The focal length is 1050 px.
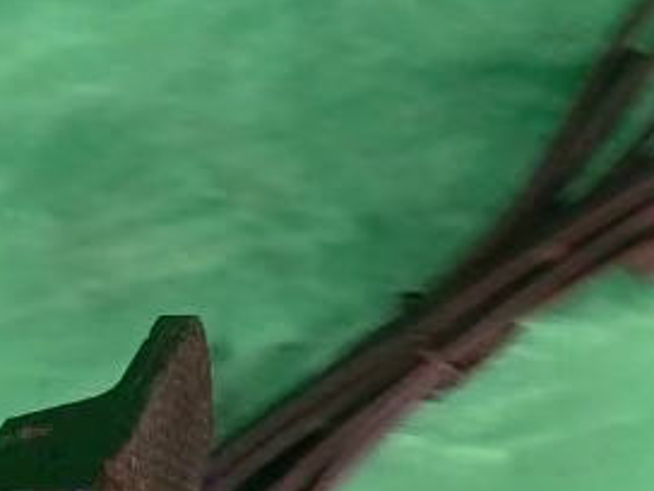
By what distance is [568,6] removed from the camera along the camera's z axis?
17.5 centimetres

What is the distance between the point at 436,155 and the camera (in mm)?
180

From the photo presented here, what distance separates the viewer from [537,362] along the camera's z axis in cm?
19.6

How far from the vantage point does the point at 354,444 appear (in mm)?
189

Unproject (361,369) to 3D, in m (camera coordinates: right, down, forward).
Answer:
(0.007, 0.022, 0.185)

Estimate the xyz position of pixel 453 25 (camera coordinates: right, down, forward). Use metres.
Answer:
(0.021, -0.036, 0.174)

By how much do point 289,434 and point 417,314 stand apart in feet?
0.10

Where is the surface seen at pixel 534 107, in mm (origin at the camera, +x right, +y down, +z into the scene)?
(36, -24, 179)

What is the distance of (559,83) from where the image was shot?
179mm

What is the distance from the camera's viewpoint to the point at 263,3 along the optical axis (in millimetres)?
170

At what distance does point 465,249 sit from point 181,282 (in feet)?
0.16

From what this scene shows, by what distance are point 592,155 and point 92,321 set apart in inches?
3.55

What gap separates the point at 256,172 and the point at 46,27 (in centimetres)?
3.8

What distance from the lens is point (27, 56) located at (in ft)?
0.56

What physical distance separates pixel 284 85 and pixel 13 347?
6.2 cm

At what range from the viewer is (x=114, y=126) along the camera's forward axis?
0.17m

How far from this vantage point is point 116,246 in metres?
0.18

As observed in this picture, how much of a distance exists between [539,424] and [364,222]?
0.06 m
